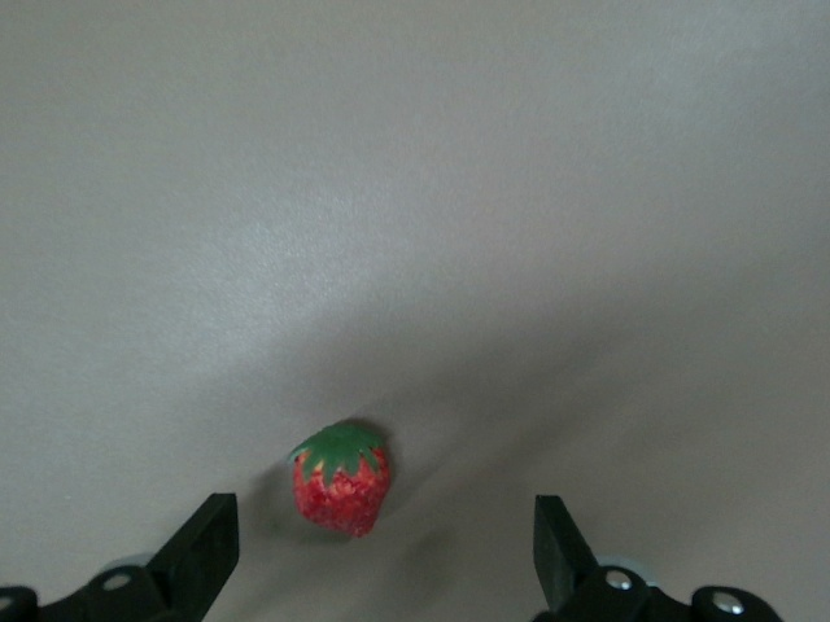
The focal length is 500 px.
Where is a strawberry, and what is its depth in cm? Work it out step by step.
Position in the image: (341, 467)
Edge pixels: (318, 524), (358, 426)
Span in pixels = √((358 − 318)² + (524 − 426)²) = 106 px
Physical span ≈ 3.3 cm
Depth = focal length × physical span ÷ span in pixels = 500 × 3.3 ÷ 106 = 15.6 cm
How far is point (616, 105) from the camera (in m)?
0.18
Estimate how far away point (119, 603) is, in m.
0.10
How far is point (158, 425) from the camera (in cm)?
16.8
